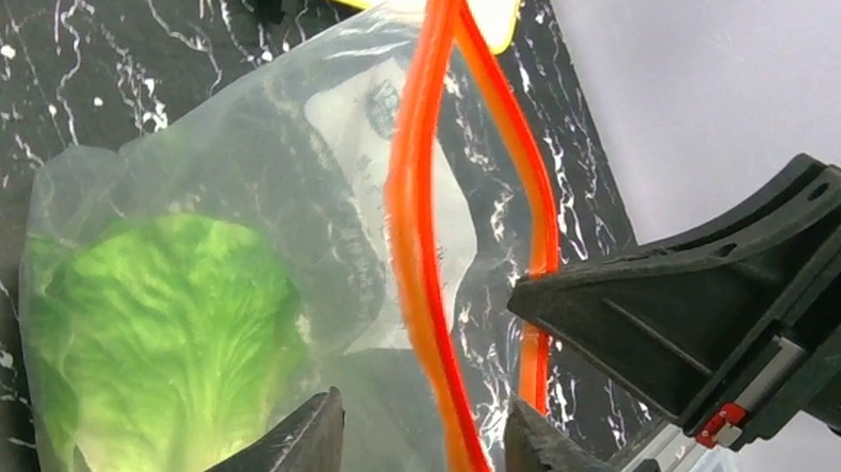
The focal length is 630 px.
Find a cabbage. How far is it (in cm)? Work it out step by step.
Pixel: (164, 342)
Opposite edges: (32, 385), (305, 348)
Apparent size = sqrt((305 - 32)^2 + (385 - 348)^2) = 275 px
Real size ≈ 12.0 cm
Distance = focal length * real size / apparent size = 630 * 12.0 / 275 = 27.5 cm
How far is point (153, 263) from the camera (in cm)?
26.3
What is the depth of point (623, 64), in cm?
75.3
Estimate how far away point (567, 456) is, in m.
0.101
